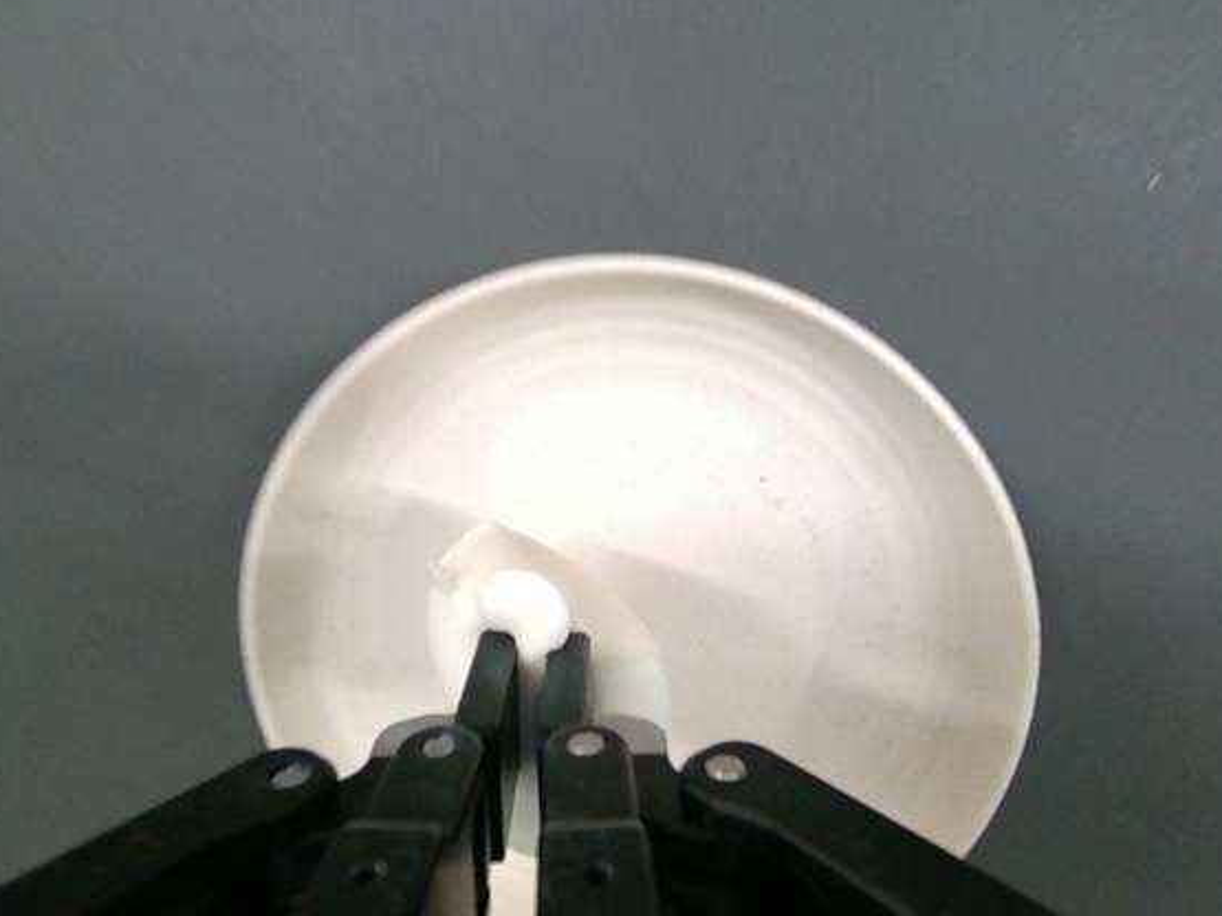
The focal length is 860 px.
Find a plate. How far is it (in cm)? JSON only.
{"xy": [679, 421], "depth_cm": 22.4}
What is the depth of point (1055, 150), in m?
0.205
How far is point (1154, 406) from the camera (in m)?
0.214
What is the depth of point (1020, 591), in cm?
21.2
